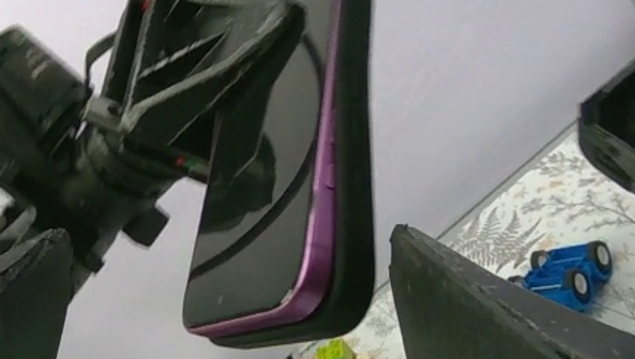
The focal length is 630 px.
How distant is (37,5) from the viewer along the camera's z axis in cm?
67.7

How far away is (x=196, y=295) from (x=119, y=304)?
62.2 cm

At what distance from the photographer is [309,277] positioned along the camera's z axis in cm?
14.5

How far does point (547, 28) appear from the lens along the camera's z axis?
0.85 meters

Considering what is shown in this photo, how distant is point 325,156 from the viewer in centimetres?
15.7

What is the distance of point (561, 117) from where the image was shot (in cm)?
87.6

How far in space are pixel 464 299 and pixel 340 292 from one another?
4.5cm

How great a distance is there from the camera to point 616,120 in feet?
1.32

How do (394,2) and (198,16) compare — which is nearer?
(198,16)

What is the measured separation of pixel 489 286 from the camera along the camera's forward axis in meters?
0.11

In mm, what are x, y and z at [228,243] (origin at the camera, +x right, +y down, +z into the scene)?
(-27, 19, 188)

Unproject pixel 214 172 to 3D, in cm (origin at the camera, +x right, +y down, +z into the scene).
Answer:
(-3.7, -0.3, 22.0)

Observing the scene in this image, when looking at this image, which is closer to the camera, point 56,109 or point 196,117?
point 196,117

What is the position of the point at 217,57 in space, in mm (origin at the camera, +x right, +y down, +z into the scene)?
(-37, -44, 228)

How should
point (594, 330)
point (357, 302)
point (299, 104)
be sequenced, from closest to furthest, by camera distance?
point (594, 330)
point (357, 302)
point (299, 104)

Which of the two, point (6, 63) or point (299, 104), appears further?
point (6, 63)

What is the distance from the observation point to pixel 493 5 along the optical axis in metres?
0.82

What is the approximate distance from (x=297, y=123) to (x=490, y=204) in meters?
0.61

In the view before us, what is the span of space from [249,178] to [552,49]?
753 mm

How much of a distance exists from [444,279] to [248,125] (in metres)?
0.11

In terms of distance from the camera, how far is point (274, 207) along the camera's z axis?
0.17m

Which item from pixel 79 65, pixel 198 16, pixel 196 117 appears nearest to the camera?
pixel 196 117

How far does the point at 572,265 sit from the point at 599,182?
15.6 centimetres
